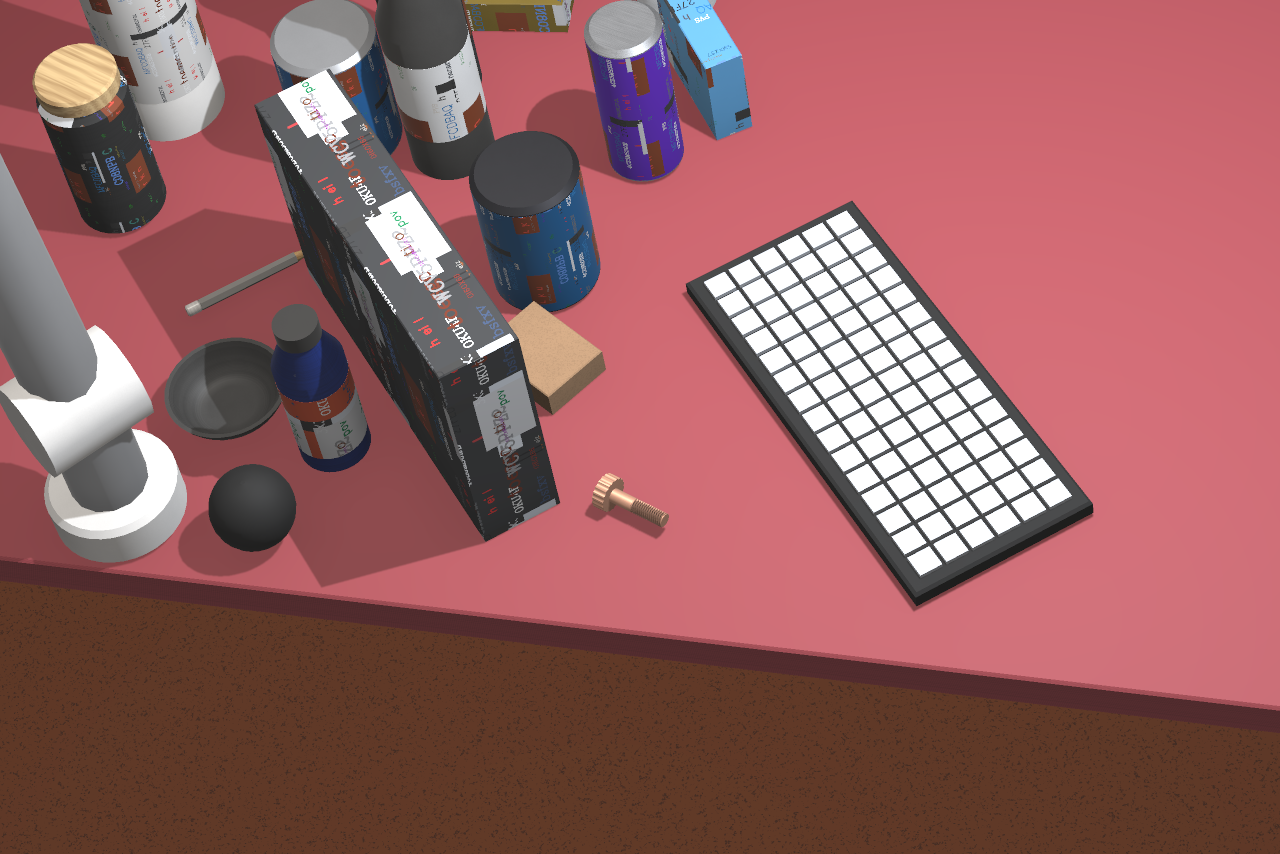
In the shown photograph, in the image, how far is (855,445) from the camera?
2.137 m

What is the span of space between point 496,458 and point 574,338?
151 millimetres

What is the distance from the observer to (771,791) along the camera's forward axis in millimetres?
2881

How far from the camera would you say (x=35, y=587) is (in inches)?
122.50

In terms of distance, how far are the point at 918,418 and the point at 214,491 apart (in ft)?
1.496

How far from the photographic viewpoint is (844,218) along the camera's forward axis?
2246 millimetres

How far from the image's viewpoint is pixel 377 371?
2.223 meters

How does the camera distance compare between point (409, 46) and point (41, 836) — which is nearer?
point (409, 46)

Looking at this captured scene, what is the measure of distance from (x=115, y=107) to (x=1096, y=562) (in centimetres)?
73.0

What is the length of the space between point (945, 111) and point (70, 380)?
65.0 cm

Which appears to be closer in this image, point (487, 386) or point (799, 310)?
point (487, 386)

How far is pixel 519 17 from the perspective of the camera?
2.398 meters

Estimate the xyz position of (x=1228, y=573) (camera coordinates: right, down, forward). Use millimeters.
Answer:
(365, 91, 2060)

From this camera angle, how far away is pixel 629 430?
2.184 metres

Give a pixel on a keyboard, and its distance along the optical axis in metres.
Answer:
[888, 402], 2.150 metres

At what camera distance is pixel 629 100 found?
2.238m

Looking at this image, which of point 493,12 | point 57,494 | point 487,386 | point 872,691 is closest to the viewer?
point 487,386

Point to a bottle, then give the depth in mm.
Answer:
[318,391], 2126 mm

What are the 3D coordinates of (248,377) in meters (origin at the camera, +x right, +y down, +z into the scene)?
(-0.265, -0.033, 2.245)
